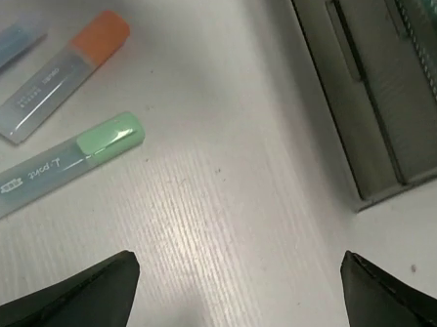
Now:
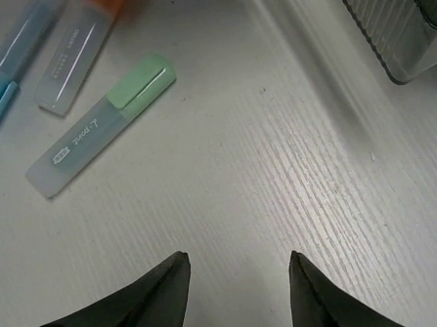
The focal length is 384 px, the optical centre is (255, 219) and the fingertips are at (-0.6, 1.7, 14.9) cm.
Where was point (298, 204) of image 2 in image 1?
[232, 275]
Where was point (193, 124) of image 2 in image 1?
[150, 184]
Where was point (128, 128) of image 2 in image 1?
[87, 173]
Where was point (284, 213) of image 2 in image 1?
[219, 280]
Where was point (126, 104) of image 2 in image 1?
[94, 153]
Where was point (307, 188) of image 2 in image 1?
[242, 263]
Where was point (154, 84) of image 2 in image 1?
[123, 140]
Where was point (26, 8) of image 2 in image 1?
[5, 31]
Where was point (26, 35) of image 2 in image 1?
out of view
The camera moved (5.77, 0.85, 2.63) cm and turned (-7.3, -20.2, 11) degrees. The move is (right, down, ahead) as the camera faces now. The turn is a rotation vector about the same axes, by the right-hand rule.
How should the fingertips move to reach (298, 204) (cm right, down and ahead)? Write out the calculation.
Match in image 1: (232, 275)
Lens distortion: small
Without the rotation = (232, 275) rotated by (7.3, 20.2, -11) degrees = (377, 217)
Shift in x = 377 - 298 = 79 px
Pixels from centre = 377 - 255 = 122 px
Depth = (focal length * move right - pixels from centre * move ahead) / shift = (384 * 5.77 - 122 * 2.63) / 79 = (2215.68 - 320.86) / 79 = 1894.82 / 79 = 24.0 cm
Right of the camera = (x - centre x) * depth / focal length = (298 - 255) * 24.0 / 384 = 2.7 cm
Down from the camera = (y - centre y) * depth / focal length = (204 - 219) * 24.0 / 384 = -0.9 cm
From the fingertips = (right, down, depth) - fingertips = (2.7, -0.9, 24.0) - (-0.6, 1.7, 14.9) = (3.3, -2.6, 9.1) cm
If I closed now, would that point be between the fingertips? no
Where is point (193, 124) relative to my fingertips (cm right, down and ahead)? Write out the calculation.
Match in image 1: (150, 184)
Lens distortion: small
Without the rotation = (150, 184) rotated by (7.3, 20.2, -11) degrees = (277, 143)
Shift in x = 277 - 193 = 84 px
Pixels from centre = 277 - 255 = 22 px
Depth = (focal length * move right - pixels from centre * move ahead) / shift = (384 * 5.77 - 22 * 2.63) / 84 = (2215.68 - 57.86) / 84 = 2157.82 / 84 = 25.7 cm
Right of the camera = (x - centre x) * depth / focal length = (193 - 255) * 25.7 / 384 = -4.1 cm
Down from the camera = (y - centre y) * depth / focal length = (124 - 219) * 25.7 / 384 = -6.4 cm
From the fingertips = (right, down, depth) - fingertips = (-4.1, -6.4, 25.7) - (-0.6, 1.7, 14.9) = (-3.5, -8.1, 10.8) cm
If I closed now, would that point be between the fingertips? no
